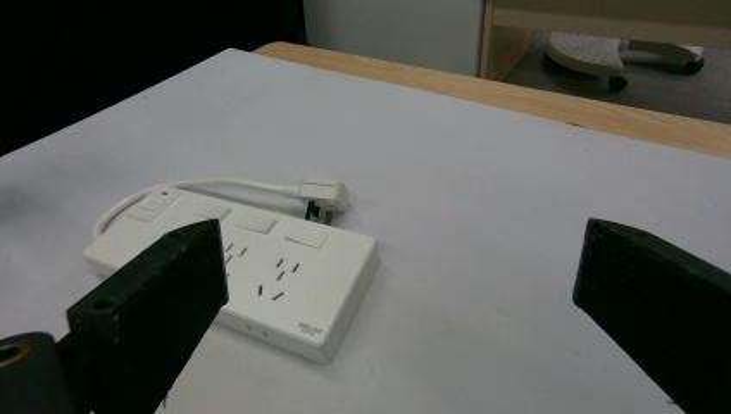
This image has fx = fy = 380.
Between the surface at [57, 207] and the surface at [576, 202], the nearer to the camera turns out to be the surface at [576, 202].
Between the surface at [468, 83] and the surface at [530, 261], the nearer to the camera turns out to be the surface at [530, 261].
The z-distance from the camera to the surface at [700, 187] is 294 mm.
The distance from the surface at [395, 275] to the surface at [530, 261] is 95 mm.
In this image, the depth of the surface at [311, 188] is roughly 294 mm.
